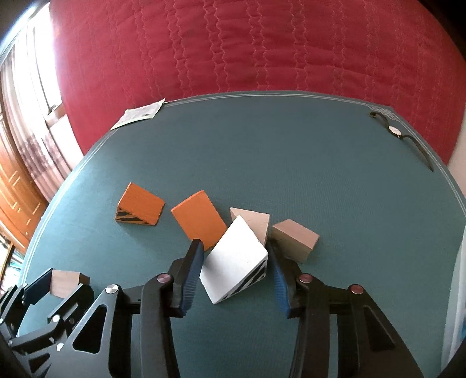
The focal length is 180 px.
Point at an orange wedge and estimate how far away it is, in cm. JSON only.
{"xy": [199, 222], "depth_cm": 13.3}
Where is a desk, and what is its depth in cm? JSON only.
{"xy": [291, 163], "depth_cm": 18.9}
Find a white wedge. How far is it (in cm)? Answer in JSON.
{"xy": [236, 257], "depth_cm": 10.0}
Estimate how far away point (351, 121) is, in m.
0.25
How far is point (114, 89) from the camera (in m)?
0.40
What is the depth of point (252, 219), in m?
0.11
